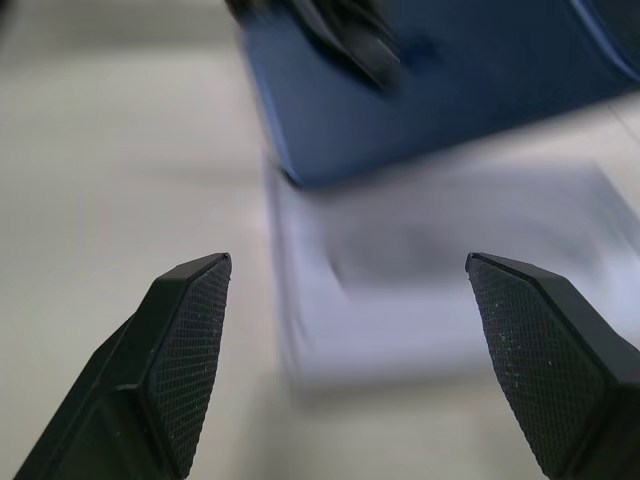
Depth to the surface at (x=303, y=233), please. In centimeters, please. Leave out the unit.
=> 18.5
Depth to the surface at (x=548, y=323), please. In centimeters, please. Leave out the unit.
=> 6.8
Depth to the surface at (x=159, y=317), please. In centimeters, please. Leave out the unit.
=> 6.6
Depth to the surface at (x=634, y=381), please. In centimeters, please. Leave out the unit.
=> 5.5
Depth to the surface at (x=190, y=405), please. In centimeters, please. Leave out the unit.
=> 7.1
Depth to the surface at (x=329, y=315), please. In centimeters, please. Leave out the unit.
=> 15.9
